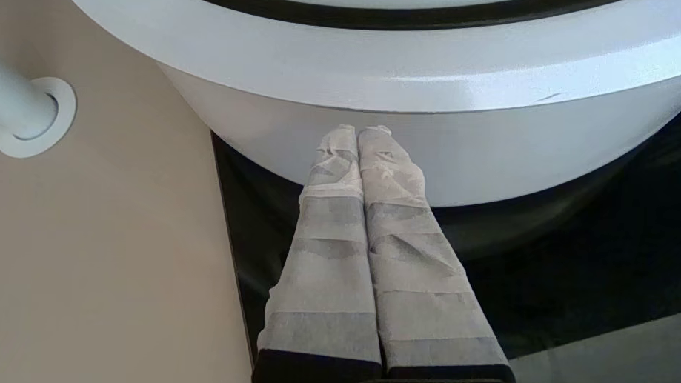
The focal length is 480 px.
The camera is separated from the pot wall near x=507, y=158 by 19.0cm.
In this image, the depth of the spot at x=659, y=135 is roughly 23.8cm.
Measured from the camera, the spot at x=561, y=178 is 22.6cm away.
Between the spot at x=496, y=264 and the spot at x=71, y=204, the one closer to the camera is the spot at x=496, y=264.
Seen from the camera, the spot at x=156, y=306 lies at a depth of 24.4cm.
